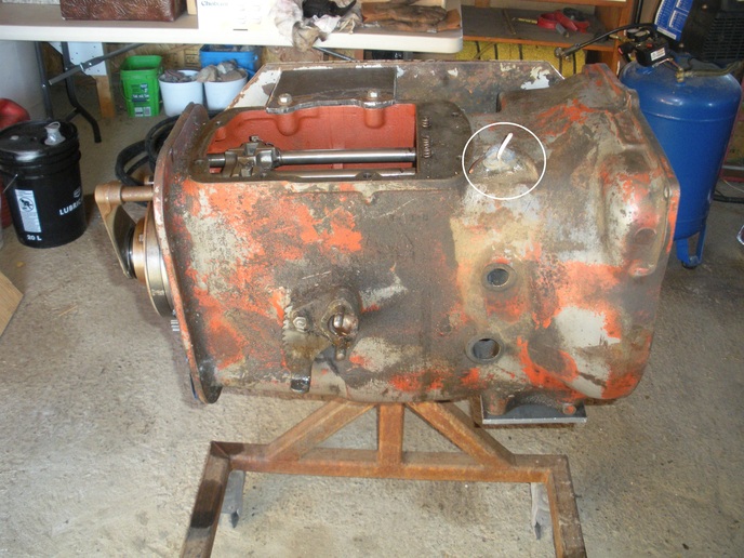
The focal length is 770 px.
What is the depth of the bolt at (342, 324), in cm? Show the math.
Edge pixels: (328, 324), (357, 324)
Real span: about 4.4 cm
Apparent span = 357 - 328 = 29 px
Depth = focal length * real span / apparent span = 770 * 4.4 / 29 = 116.8 cm
